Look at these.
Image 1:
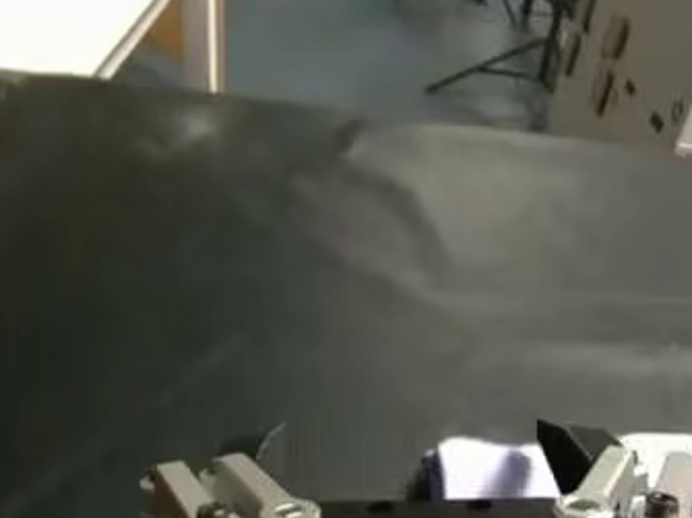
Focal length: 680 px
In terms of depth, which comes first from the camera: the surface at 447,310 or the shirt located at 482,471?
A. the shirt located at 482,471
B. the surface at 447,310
A.
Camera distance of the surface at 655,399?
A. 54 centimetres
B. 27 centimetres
B.
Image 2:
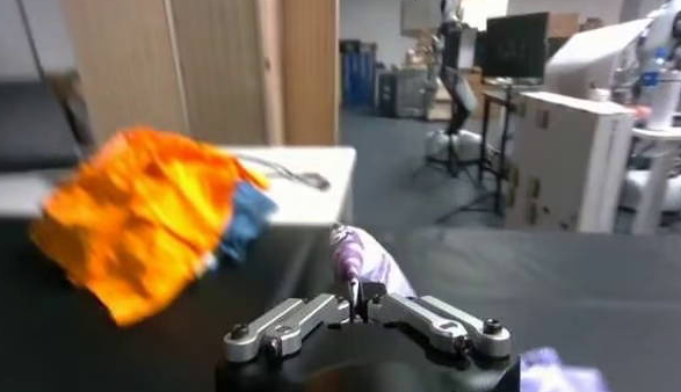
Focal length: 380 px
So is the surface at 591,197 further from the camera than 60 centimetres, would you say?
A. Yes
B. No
A.
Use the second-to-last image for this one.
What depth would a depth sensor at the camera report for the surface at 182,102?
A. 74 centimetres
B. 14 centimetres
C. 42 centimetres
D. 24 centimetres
C.
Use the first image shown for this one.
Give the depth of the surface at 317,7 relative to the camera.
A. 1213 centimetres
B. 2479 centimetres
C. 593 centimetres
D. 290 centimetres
D.
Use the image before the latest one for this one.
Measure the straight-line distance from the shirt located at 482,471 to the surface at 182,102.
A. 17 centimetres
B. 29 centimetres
B.
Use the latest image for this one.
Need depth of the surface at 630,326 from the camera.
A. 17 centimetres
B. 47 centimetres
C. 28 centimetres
B.
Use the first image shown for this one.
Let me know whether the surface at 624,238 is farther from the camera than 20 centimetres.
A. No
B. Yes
B.
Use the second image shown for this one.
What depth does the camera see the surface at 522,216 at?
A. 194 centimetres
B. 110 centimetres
A.
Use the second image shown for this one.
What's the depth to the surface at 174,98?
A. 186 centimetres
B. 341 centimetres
A.
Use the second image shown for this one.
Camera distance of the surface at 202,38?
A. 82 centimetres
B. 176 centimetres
B.
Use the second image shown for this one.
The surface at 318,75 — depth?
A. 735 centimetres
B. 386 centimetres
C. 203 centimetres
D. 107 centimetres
C.
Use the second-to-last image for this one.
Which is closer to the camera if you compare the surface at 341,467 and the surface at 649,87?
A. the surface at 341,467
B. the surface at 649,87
A.
